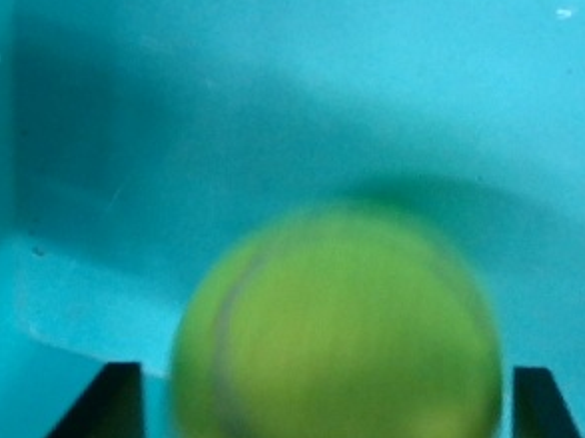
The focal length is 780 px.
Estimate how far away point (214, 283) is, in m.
0.150
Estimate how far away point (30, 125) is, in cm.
18.0
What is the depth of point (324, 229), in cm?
15.9
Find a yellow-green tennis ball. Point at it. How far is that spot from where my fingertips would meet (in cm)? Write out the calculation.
Where the fingertips would meet: pixel (333, 395), depth ≈ 16.4 cm
Yellow-green tennis ball: pixel (336, 371), depth ≈ 13.3 cm
Ahead = object depth - fingertip depth = 13.3 - 16.4 = -3.1 cm
Right of the fingertips ≈ 0.3 cm
Down from the fingertips ≈ -1.5 cm
Straight-line distance = √(ahead² + right² + down²) = √((-3.1)² + 0.3² + (-1.5)²) = 3.5 cm
